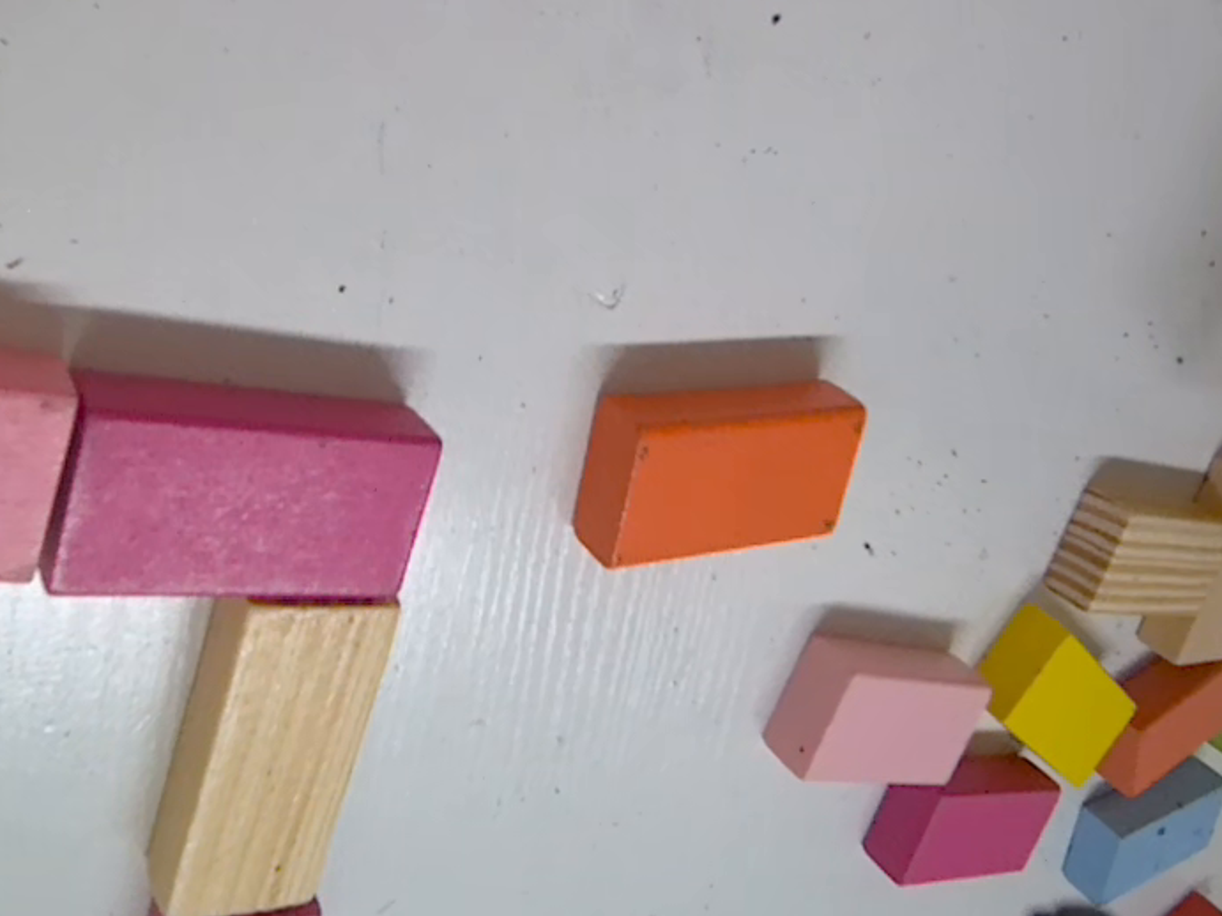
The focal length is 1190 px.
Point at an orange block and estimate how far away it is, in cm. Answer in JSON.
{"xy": [706, 467], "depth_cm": 23.1}
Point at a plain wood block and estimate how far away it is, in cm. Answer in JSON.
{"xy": [282, 697], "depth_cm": 20.2}
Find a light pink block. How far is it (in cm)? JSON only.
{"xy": [883, 711], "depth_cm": 28.9}
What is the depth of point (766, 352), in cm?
24.9
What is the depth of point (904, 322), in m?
0.27
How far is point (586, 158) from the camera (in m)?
0.21
